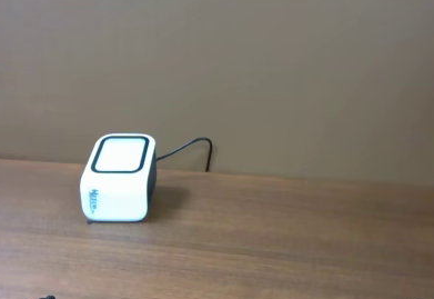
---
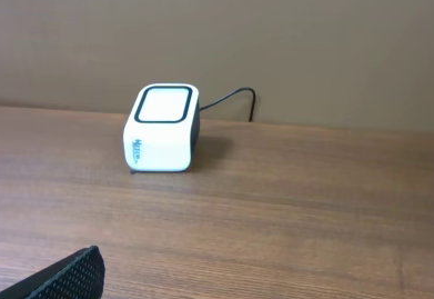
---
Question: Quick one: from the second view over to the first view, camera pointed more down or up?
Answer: up

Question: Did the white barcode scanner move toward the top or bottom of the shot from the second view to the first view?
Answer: bottom

